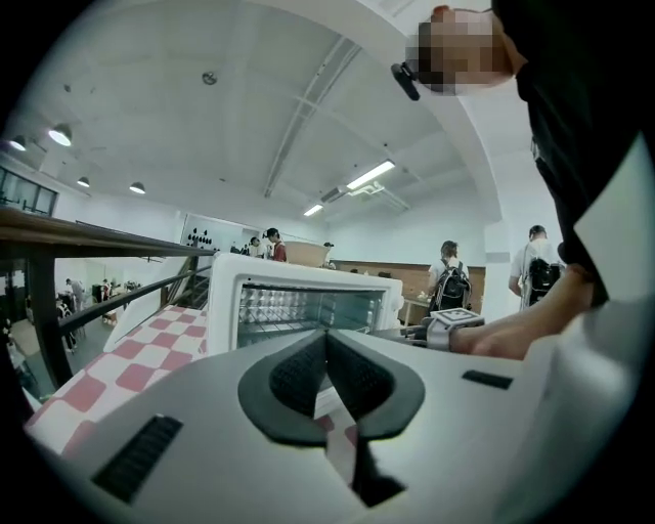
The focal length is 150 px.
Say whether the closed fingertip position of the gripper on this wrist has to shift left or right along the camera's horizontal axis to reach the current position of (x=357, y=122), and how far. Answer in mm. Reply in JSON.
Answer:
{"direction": "right", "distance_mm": 544}

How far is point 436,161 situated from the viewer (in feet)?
7.169

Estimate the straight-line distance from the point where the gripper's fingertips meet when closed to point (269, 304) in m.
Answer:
0.378

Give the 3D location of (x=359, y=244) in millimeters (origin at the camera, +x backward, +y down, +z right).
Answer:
(-4691, -420, 1100)

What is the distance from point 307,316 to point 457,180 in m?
3.748

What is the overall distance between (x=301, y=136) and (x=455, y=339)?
3.279m

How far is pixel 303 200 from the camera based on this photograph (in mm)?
5448

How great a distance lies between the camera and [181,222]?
4.519 m

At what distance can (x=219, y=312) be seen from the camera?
13.2 centimetres

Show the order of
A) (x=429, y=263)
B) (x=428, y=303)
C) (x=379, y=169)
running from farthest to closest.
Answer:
(x=429, y=263) > (x=379, y=169) > (x=428, y=303)

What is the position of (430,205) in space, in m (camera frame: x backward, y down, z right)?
(-2.893, -1.147, 2.319)

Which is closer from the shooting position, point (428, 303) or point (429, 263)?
point (428, 303)

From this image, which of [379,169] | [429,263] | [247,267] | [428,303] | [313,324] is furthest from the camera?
[429,263]

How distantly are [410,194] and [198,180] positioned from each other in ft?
22.170

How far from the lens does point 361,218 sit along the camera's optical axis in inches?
187.73

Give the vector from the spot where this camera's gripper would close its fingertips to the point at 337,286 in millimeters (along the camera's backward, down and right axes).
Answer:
(-140, -7, 13)

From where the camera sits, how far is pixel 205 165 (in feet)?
11.877

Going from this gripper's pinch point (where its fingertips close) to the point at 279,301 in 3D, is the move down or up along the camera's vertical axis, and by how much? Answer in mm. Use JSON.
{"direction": "down", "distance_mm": 82}

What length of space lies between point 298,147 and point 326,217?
3.469m

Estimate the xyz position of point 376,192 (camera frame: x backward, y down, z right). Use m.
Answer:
(-3.110, -1.405, 1.125)

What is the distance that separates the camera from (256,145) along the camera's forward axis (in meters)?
2.949

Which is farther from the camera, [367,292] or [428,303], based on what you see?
[428,303]

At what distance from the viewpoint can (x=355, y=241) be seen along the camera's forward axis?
16.025ft

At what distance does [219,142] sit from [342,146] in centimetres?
292.2

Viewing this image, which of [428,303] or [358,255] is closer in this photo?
[428,303]

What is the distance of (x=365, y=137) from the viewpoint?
6.791ft

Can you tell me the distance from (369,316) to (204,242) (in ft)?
21.703
